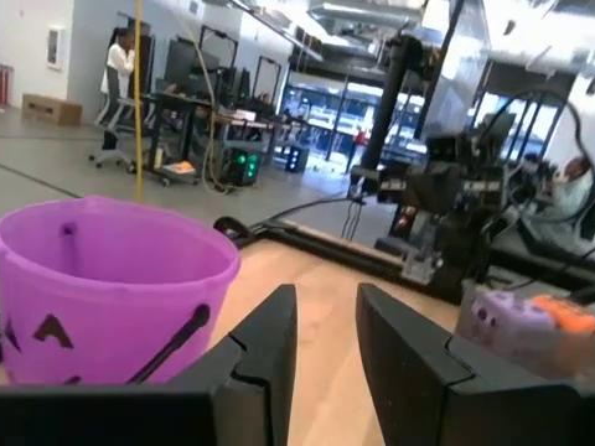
Q1. Report the depth value at point (200, 192). (in metres)
A1. 4.25 metres.

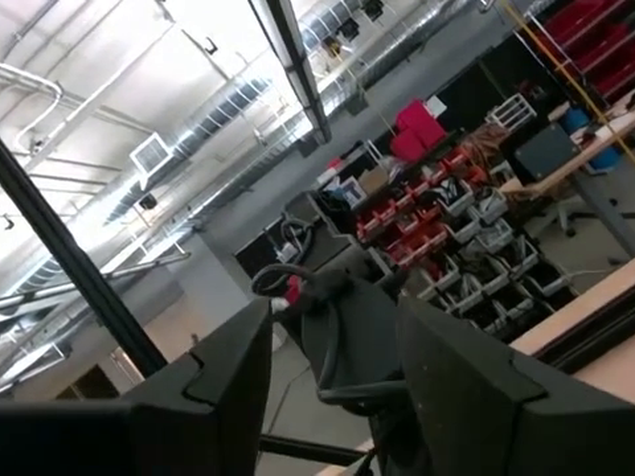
Q2. Report the depth value at point (344, 323). (in metres)
A2. 0.25 metres.

